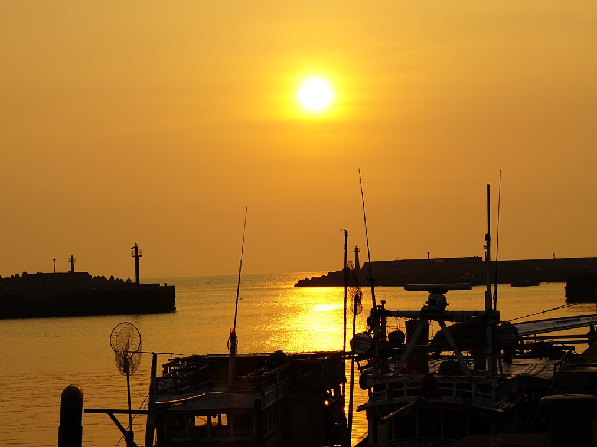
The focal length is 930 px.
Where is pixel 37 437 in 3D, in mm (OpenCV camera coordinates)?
(-13695, 11266, 48554)

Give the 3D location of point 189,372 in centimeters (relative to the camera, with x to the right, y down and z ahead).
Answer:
(-360, 497, 3081)

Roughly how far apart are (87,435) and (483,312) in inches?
1026

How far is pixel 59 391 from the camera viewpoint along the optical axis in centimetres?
7026

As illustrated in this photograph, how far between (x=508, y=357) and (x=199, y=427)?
12.7 meters

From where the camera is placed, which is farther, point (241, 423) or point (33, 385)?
point (33, 385)

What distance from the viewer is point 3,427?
52.7 metres

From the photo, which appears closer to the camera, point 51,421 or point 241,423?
point 241,423

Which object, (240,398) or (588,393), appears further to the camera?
(240,398)

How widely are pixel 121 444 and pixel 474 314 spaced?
22690 mm

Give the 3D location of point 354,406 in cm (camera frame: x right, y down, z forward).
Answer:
(320, 1057, 5372)

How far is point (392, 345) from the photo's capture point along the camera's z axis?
29.5 metres

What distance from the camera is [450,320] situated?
2718 centimetres

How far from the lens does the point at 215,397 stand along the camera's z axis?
26.7 m

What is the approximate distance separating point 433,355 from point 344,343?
394 cm

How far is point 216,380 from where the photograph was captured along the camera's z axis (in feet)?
112

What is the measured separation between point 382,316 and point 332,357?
6.83 metres

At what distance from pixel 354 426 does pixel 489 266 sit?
21257 millimetres

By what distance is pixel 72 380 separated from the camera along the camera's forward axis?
79418mm

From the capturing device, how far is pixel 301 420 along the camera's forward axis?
31989mm

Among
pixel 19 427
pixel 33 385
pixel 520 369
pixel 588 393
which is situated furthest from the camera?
pixel 33 385

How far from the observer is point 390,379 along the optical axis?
967 inches

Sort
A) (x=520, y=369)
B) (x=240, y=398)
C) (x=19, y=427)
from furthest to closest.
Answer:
1. (x=19, y=427)
2. (x=520, y=369)
3. (x=240, y=398)
